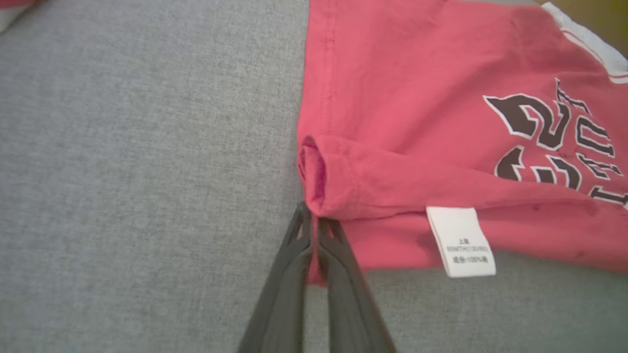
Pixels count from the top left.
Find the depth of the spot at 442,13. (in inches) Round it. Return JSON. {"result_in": 7}
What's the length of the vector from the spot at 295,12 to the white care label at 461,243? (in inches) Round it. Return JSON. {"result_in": 7}
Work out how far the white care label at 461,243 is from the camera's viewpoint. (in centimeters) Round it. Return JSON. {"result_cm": 11}
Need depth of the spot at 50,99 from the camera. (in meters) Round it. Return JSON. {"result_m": 0.10}
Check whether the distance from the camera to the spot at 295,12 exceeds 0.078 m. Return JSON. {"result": true}
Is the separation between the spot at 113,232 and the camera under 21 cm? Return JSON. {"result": true}
